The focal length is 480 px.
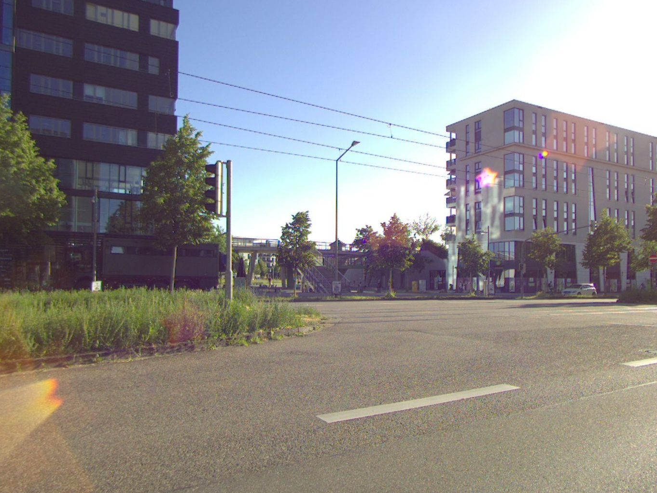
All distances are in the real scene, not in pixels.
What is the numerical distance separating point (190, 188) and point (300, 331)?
22.4 metres

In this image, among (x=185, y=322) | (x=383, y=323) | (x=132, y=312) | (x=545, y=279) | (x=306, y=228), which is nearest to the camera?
(x=132, y=312)

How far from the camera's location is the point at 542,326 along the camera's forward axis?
12.7m

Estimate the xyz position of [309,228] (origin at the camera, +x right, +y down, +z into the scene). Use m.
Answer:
(-1.39, -1.20, 33.99)

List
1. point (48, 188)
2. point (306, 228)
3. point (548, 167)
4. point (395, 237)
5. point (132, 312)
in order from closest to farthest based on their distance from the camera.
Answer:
point (132, 312)
point (48, 188)
point (306, 228)
point (395, 237)
point (548, 167)

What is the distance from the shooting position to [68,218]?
131ft

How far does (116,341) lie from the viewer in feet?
25.1

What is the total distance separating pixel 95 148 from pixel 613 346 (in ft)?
134

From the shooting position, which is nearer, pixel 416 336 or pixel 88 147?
pixel 416 336

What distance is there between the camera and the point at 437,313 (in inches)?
610

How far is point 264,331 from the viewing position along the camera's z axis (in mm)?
10012

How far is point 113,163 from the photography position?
42.1 meters

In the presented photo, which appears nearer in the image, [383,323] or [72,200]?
[383,323]

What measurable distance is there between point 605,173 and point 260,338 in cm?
8177

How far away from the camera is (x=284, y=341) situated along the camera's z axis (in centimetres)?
928

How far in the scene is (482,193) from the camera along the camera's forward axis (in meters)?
70.0

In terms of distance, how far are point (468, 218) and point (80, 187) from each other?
53.1 meters

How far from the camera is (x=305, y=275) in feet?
182

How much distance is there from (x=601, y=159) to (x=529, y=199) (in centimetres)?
1804

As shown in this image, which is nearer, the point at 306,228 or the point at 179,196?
the point at 179,196

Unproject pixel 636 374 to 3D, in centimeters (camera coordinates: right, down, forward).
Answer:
(441, 177, 692)

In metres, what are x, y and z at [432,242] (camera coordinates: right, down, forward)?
(17.17, -0.63, 79.49)

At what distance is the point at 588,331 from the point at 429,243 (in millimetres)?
69067
